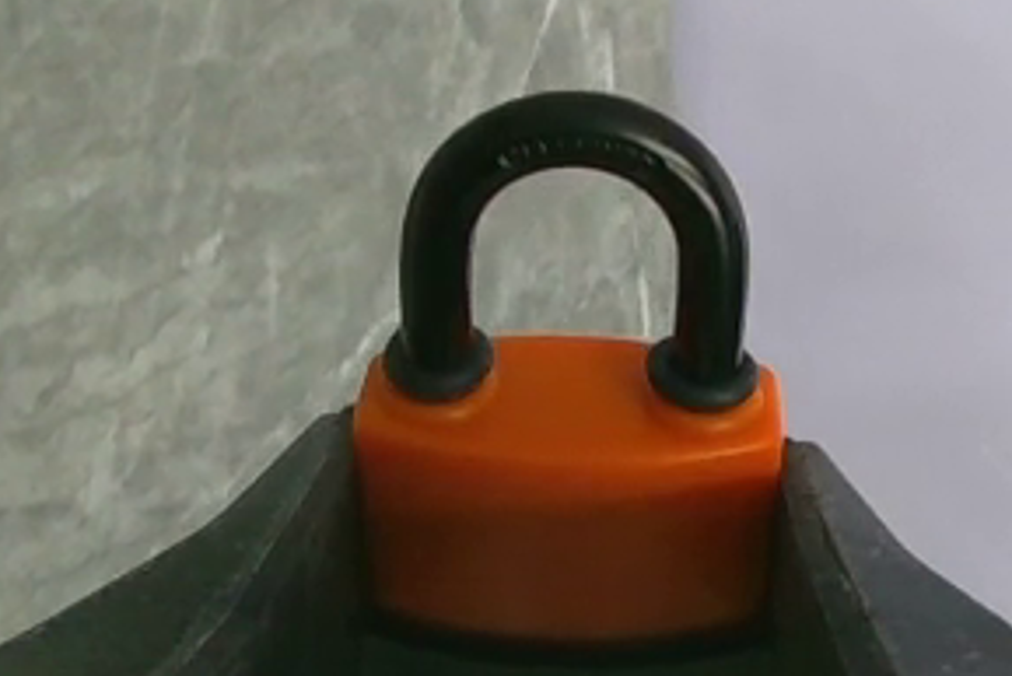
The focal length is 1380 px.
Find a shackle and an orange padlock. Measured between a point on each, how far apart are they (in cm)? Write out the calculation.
Shackle: pixel (565, 127), depth ≈ 12.2 cm
Orange padlock: pixel (565, 488), depth ≈ 12.9 cm
Difference across the image ≈ 3.3 cm
Depth difference = 12.9 − 12.2 = 0.7 cm
Distance = √(difference across the image² + depth difference²) = √(3.3² + 0.7²) = 3.4 cm
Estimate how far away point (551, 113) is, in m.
0.123
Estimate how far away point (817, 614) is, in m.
0.107
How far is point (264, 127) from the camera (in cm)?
43.0
